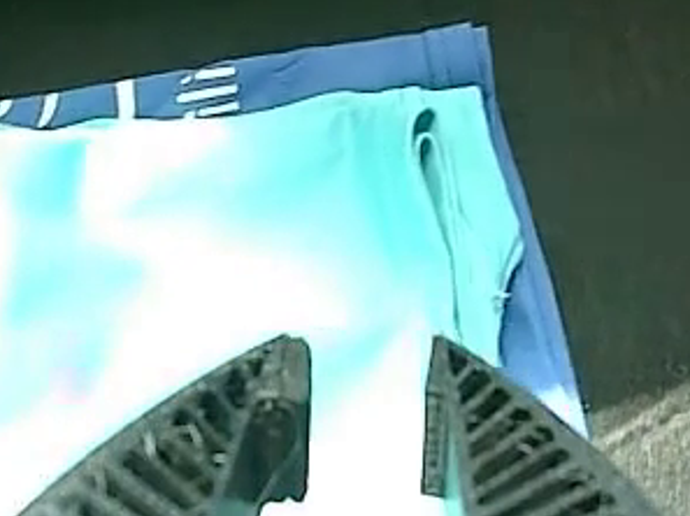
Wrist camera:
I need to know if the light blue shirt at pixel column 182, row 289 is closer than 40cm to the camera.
yes
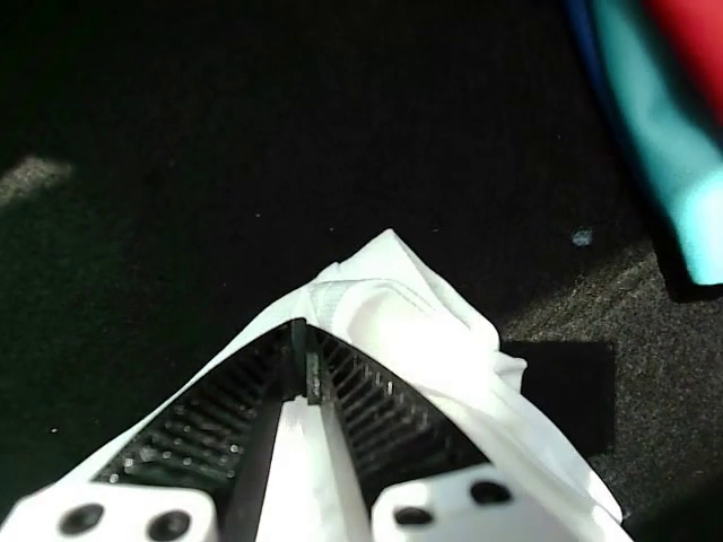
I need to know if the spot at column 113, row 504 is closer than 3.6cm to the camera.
no
